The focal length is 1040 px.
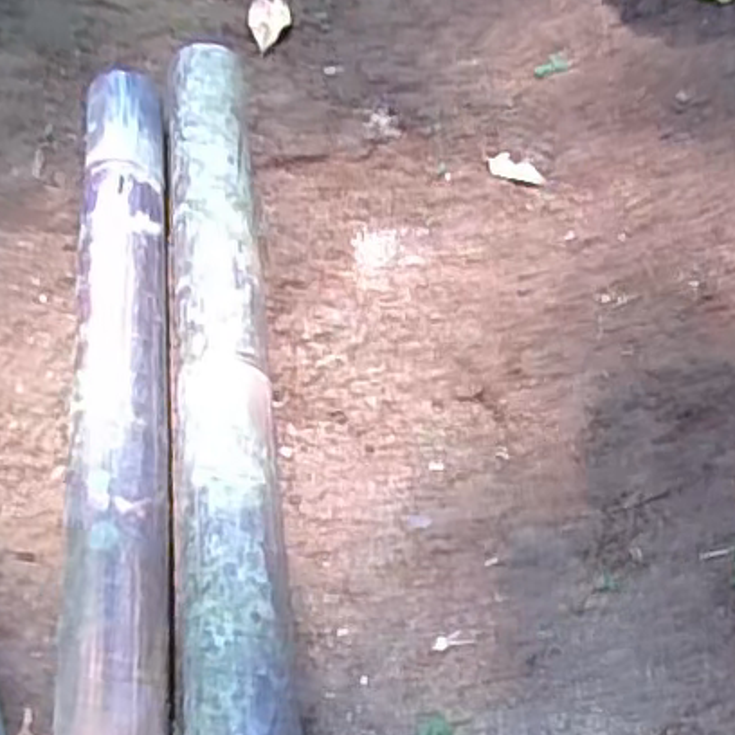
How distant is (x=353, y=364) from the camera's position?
854mm

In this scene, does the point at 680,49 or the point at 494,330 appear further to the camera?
the point at 680,49

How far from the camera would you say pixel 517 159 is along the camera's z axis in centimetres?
96.7

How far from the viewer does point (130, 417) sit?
76.3cm

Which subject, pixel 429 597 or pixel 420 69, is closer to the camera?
pixel 429 597

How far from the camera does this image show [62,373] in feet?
2.90

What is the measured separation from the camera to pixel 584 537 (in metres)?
0.73

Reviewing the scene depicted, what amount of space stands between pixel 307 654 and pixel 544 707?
6.46 inches

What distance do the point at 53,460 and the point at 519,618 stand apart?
38.9 cm

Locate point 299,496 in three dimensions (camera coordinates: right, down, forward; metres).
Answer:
(-0.050, 0.097, 0.784)

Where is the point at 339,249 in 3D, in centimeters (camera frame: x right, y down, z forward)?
(-2.3, -10.4, 93.9)

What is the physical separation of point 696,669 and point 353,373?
1.160ft

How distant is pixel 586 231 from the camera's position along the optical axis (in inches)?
36.02

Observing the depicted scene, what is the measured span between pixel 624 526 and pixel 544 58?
55.3cm

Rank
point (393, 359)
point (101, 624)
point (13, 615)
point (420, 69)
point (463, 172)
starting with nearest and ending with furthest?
point (101, 624), point (13, 615), point (393, 359), point (463, 172), point (420, 69)

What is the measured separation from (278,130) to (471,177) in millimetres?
196

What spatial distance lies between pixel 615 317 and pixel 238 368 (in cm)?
31.2

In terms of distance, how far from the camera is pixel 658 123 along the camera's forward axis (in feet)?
3.25

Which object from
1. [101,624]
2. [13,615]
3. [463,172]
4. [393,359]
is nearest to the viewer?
[101,624]

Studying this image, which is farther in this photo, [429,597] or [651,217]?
[651,217]

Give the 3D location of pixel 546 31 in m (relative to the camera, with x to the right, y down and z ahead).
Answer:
(0.191, -0.355, 1.106)

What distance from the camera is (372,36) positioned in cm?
111.7

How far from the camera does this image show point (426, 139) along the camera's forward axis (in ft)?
3.34
